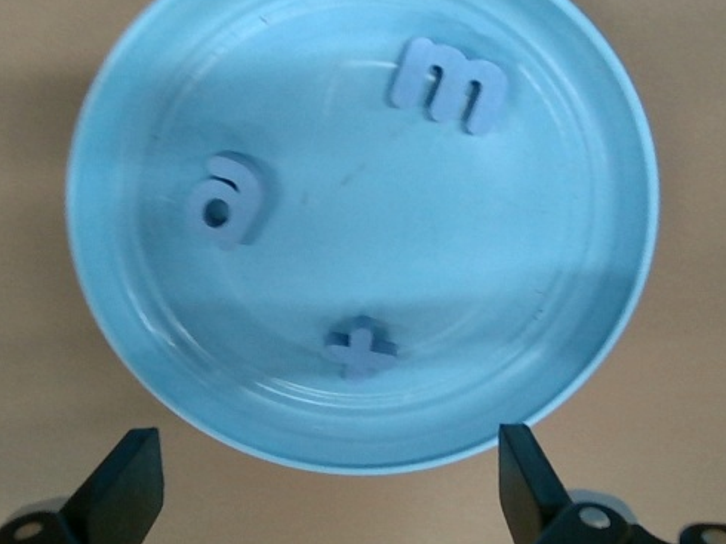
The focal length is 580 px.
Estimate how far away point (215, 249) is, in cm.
21.3
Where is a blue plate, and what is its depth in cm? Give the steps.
Pixel: (362, 174)
Edges: (68, 177), (655, 219)
Span in pixels = √((655 - 68)² + (219 - 177)²) = 589 px
Actual span ≈ 19.2 cm
Depth = focal length · actual span / span in pixels = 580 · 19.2 / 589 = 18.9 cm
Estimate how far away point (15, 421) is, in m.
0.244
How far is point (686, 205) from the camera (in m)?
0.214
